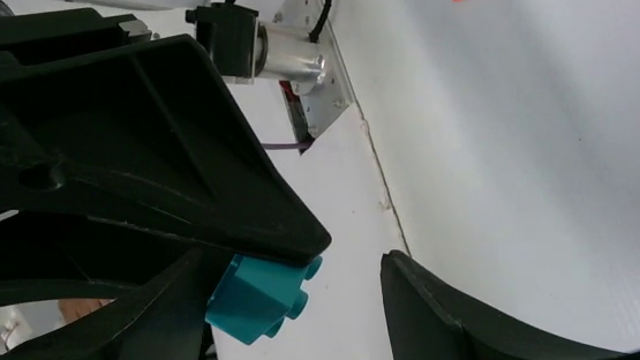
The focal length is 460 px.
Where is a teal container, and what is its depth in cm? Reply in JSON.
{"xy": [261, 298], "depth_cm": 13.8}
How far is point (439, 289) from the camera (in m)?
0.105
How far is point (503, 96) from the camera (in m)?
0.356
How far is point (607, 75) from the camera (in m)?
0.292
